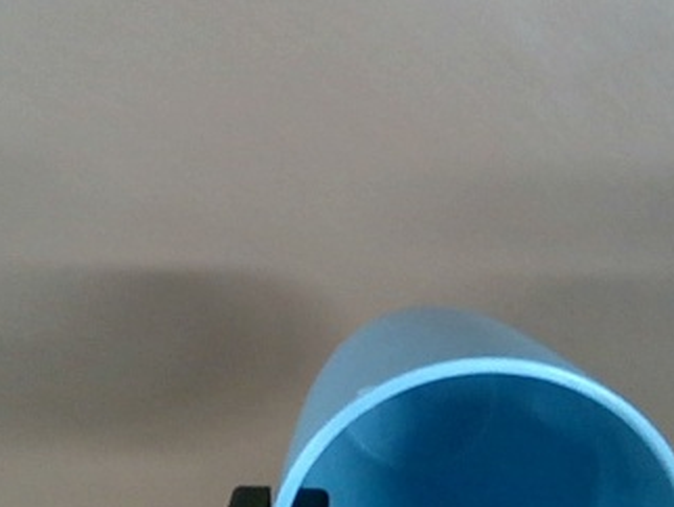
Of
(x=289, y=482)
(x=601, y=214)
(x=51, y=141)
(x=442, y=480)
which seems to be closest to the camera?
(x=289, y=482)

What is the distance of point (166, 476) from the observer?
35.2 centimetres

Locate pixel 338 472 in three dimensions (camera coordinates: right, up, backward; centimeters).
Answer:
(0.0, -6.1, -22.7)

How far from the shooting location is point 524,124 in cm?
33.2

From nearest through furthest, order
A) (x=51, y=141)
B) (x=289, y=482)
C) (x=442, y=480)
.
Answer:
(x=289, y=482), (x=442, y=480), (x=51, y=141)

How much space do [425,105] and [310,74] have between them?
48mm

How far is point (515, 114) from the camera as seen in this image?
13.00 inches

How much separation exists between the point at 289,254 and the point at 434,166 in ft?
0.227

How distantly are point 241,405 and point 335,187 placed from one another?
4.01 inches

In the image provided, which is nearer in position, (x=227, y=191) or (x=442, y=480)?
(x=442, y=480)

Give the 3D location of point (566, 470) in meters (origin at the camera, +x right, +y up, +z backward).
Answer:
(0.058, -0.055, -0.206)

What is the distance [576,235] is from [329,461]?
16.9 centimetres

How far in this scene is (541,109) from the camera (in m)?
0.331

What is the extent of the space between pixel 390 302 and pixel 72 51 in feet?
0.530

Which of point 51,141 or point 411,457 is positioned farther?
point 51,141

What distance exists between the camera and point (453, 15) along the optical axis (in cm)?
32.0

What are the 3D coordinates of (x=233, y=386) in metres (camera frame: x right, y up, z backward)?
(-0.044, -0.057, -0.345)

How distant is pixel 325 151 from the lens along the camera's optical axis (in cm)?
32.7

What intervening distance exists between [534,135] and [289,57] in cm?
10.4

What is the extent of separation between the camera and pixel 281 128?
1.061 ft

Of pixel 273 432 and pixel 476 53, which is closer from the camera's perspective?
pixel 476 53

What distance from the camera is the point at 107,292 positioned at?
1.088ft

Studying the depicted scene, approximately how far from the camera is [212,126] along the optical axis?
1.053 ft
